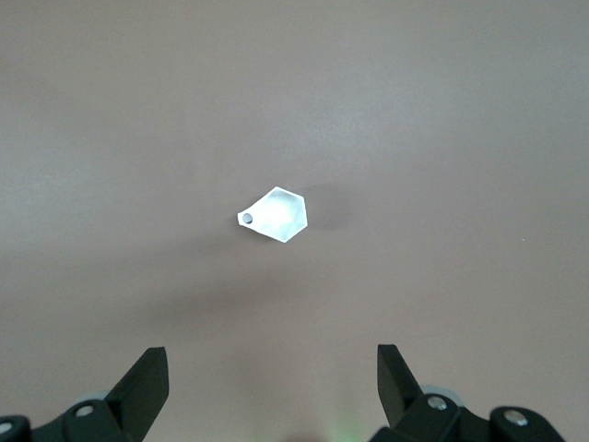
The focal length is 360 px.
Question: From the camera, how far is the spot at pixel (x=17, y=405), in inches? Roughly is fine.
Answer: 28

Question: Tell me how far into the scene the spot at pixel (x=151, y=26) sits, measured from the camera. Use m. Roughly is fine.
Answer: 0.61

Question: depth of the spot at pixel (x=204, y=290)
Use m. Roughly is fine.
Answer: 0.68

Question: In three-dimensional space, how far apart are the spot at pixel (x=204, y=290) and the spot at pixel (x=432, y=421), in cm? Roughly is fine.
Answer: 63

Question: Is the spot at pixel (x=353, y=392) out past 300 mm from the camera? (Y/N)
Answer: Y

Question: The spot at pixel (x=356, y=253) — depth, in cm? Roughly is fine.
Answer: 67

